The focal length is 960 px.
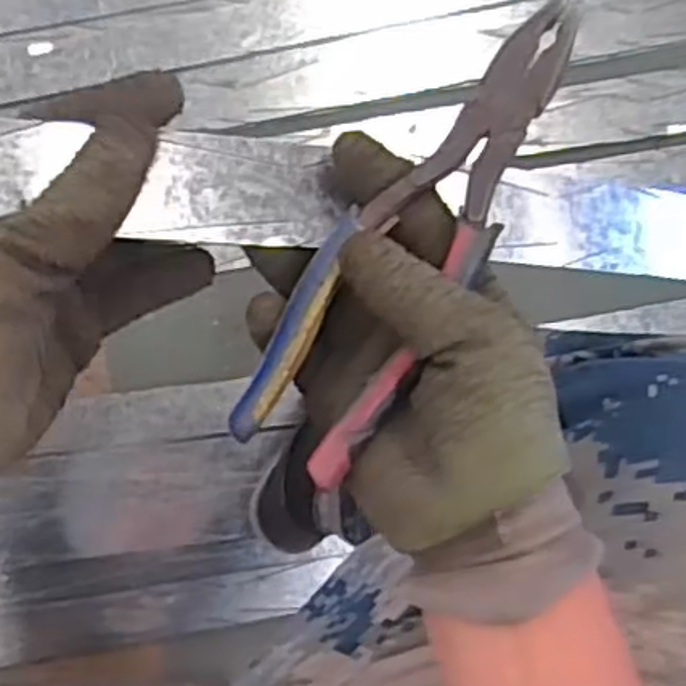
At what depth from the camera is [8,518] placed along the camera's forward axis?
79.7cm

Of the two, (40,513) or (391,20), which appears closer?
(40,513)

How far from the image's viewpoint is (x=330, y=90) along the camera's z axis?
0.887 metres

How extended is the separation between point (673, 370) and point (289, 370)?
0.578 feet

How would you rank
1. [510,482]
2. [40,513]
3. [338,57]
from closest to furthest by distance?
1. [510,482]
2. [40,513]
3. [338,57]

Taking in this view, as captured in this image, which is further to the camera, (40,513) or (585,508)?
(40,513)

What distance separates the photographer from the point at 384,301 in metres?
0.354

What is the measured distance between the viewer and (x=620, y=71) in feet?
3.217

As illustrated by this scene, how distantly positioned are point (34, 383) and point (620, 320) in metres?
0.721

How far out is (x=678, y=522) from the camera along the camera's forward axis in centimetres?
39.9

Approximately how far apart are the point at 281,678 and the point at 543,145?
652 mm

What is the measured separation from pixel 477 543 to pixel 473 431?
4.3 centimetres

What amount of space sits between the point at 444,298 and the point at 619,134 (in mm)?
670

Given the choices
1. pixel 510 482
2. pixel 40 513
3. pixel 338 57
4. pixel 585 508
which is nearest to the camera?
pixel 510 482

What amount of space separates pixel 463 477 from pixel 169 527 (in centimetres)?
53.6

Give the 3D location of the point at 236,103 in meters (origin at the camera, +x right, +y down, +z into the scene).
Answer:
(-0.098, -0.218, 0.880)

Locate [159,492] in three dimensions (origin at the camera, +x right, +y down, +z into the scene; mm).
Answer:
(-163, 133, 835)

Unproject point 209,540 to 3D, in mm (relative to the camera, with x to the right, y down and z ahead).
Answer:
(-118, 175, 831)

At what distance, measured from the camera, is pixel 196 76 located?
0.870 m

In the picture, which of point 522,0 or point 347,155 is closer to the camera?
point 347,155

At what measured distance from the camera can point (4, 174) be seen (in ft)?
1.125

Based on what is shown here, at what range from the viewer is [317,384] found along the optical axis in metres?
0.405

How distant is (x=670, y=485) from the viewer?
405 millimetres
